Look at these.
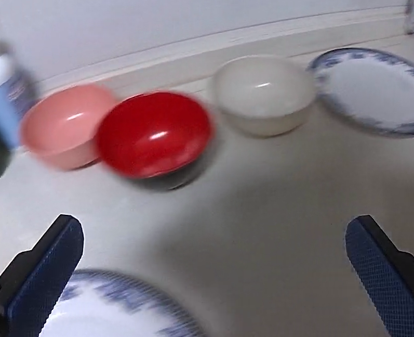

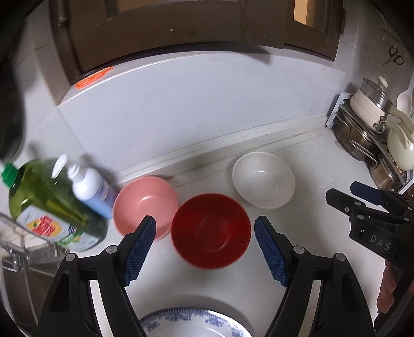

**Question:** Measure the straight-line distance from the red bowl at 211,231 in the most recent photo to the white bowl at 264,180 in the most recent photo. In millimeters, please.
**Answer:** About 165 millimetres, straight-line.

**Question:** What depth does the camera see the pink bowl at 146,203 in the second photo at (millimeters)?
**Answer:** Roughly 301 millimetres from the viewpoint.

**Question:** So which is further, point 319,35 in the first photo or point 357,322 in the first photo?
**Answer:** Point 319,35 in the first photo, it's more distant.

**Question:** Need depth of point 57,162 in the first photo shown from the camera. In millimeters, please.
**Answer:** I'd say 322 millimetres.

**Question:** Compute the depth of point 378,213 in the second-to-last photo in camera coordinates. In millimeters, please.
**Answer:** Depth: 280 millimetres.

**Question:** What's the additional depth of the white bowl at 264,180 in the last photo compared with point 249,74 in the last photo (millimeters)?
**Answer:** Close to 107 millimetres.

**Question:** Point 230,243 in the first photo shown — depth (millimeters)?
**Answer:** Approximately 281 millimetres.

